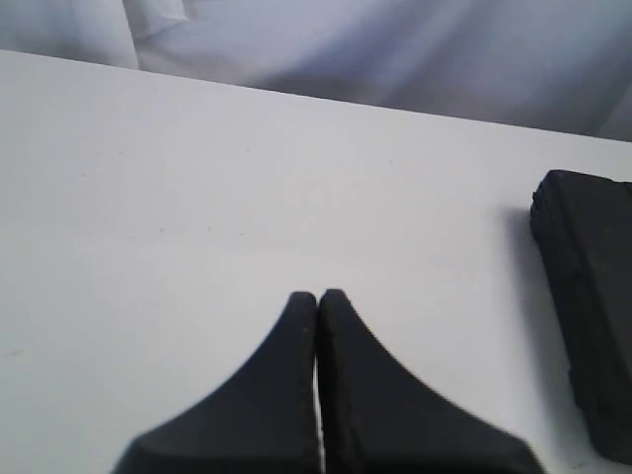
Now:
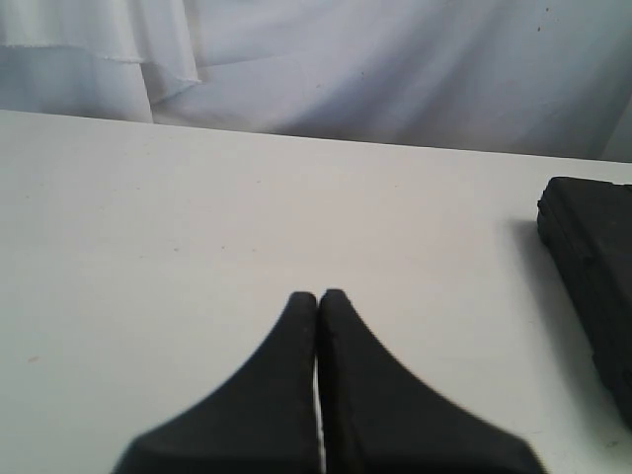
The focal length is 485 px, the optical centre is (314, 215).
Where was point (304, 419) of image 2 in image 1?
on the gripper
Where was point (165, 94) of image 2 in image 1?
[149, 30]
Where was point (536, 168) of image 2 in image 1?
[535, 145]
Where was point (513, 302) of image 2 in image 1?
[497, 304]
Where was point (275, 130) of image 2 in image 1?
[268, 81]
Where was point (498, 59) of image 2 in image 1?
[509, 17]
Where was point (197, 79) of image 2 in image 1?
[185, 16]
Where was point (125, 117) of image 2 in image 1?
[108, 56]
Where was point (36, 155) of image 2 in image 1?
[11, 104]
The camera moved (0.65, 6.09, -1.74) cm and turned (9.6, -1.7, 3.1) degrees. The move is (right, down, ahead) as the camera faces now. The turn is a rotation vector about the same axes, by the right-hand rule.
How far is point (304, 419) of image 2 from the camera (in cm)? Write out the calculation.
Same point in image 1: it moves with the camera, so can't triangulate
Depth by eye: about 6.3 cm
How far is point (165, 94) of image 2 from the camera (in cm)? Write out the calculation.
Same point in image 1: (149, 30)
Lens distortion: small
With the camera's turn undone = (149, 30) rotated by (-9.6, 1.7, -3.1) degrees = (165, 128)
Disparity in y = 128 - 94 = 34 px
Pixels from centre = 128 - 215 = -87 px
Depth = (focal length * move down - pixels from centre * move ahead) / disparity = (485 * 6.09 - (-87) * (-1.74)) / 34 = (2953.65 - 151.38) / 34 = 2802.27 / 34 = 82.4 cm
